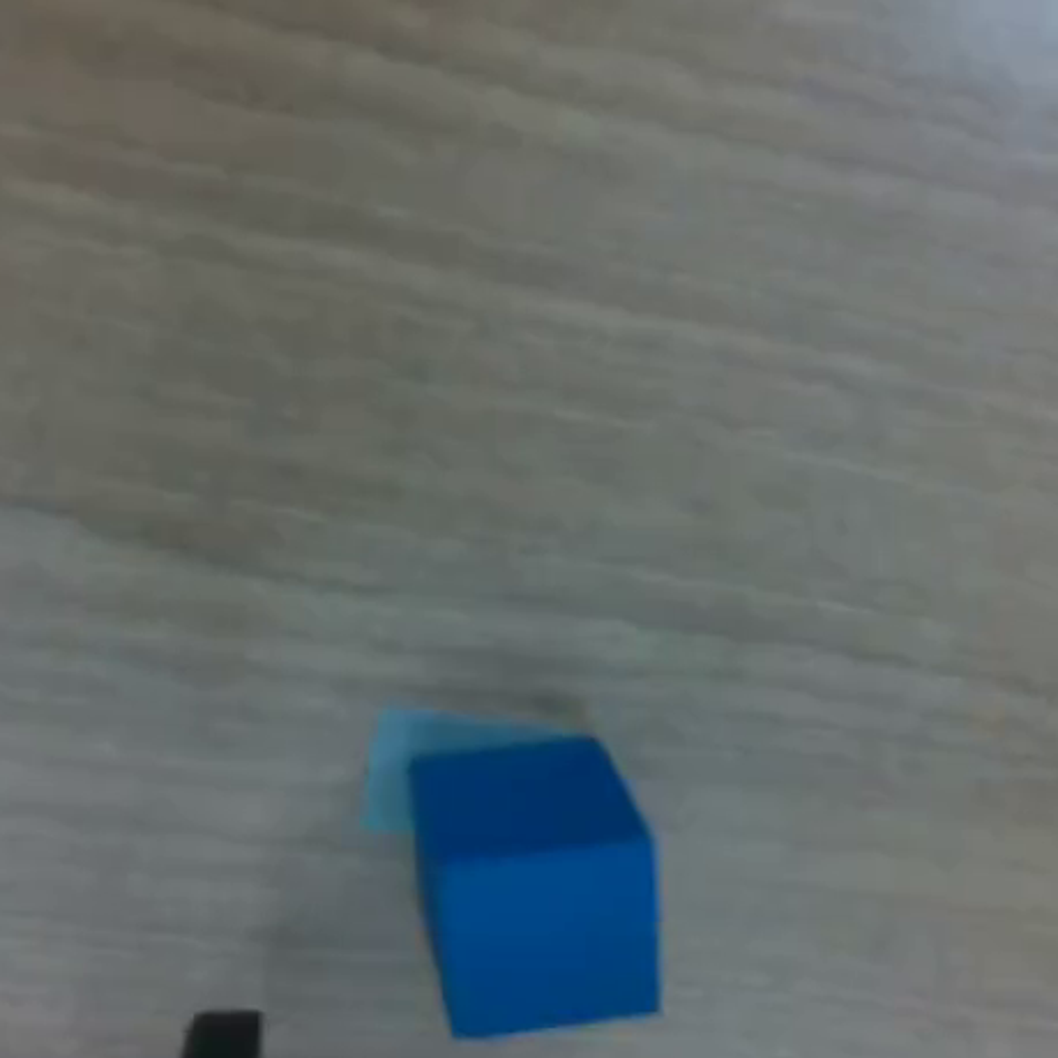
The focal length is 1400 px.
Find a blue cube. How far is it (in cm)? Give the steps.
Position in the image: (533, 888)
Edges: (518, 733), (557, 1025)
Size in pixels = sqrt((557 - 518)^2 + (1025 - 733)^2) = 295 px
Actual size ≈ 3.7 cm
Depth = focal length * actual size / size in pixels = 1400 * 3.7 / 295 = 17.6 cm
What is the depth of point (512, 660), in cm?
18.2
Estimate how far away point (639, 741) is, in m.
0.188
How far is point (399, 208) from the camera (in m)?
0.160
